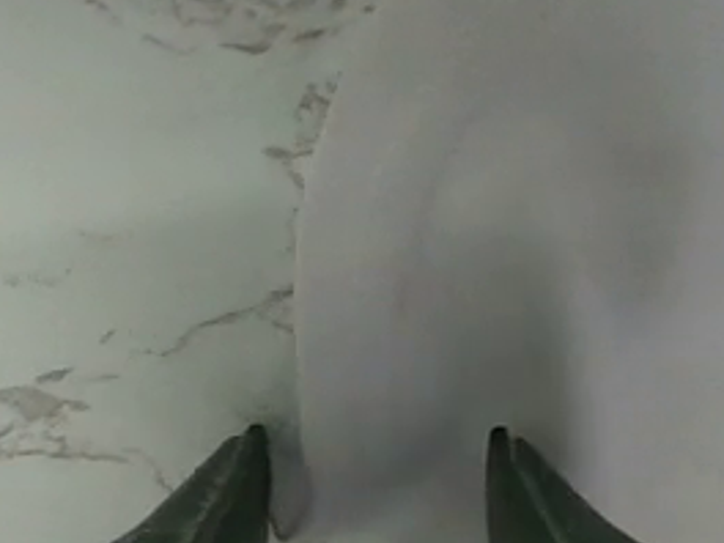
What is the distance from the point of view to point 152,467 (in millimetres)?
148

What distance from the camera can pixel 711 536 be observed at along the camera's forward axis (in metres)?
0.176

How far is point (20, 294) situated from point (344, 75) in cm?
4.7

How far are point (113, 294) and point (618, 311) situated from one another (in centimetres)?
6.9

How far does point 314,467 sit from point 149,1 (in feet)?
0.226

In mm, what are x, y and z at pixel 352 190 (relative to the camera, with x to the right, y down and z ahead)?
(-1, -10, 133)

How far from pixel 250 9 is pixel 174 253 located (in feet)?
0.103

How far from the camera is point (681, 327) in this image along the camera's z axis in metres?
0.153

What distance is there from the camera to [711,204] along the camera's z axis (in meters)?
0.144

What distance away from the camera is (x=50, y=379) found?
13.8cm

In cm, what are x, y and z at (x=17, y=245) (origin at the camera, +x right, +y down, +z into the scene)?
(-4.1, -0.3, 12.9)

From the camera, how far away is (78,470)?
145mm

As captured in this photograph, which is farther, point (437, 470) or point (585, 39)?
point (437, 470)

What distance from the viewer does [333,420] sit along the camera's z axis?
0.491 ft

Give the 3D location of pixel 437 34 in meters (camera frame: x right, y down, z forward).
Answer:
(0.009, -0.028, 0.126)

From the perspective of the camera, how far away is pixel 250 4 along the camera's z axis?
0.120 m

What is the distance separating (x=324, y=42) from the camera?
0.407 feet

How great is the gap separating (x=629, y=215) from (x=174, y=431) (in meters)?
0.068

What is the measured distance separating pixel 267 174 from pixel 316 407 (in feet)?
0.117

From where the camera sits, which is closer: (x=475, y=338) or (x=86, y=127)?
(x=86, y=127)

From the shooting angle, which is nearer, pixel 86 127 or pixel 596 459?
pixel 86 127
